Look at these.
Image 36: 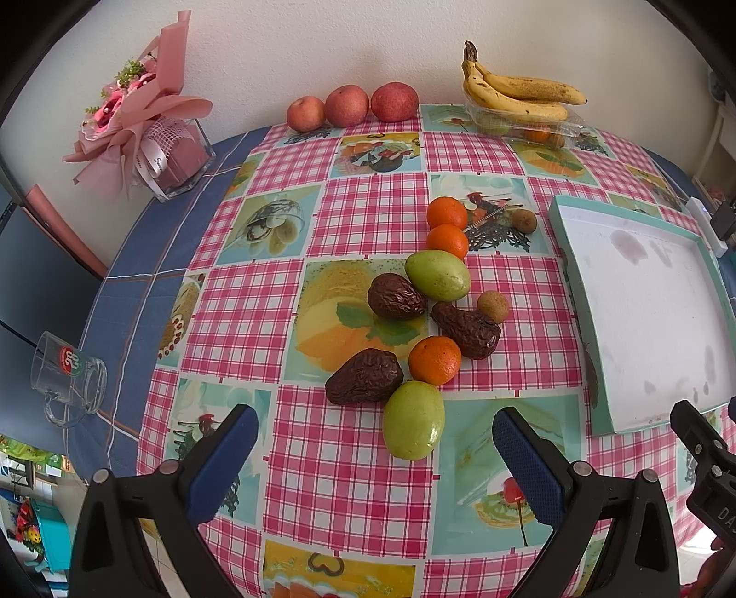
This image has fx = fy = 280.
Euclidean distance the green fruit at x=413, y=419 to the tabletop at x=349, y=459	63 mm.
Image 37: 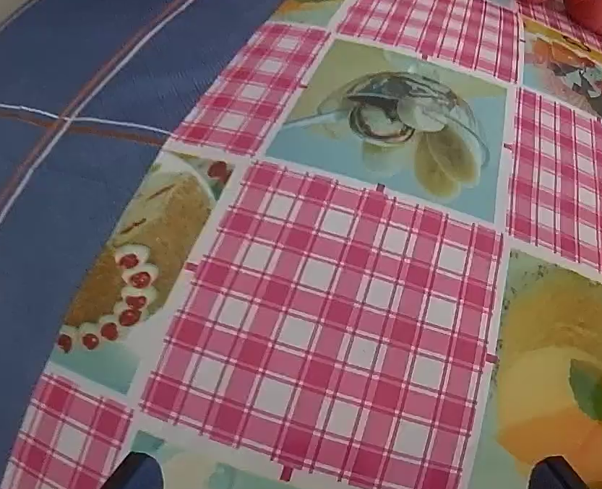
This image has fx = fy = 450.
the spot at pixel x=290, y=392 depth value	156 mm.
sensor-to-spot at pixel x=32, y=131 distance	236 mm.
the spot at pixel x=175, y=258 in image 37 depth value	186 mm.
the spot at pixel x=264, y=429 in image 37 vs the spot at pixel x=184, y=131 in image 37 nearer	The spot at pixel x=264, y=429 in image 37.
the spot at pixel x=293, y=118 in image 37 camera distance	230 mm.
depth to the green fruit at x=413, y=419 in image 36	159 mm.
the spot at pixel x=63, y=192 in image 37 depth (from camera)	208 mm.
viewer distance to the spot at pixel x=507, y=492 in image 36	155 mm.
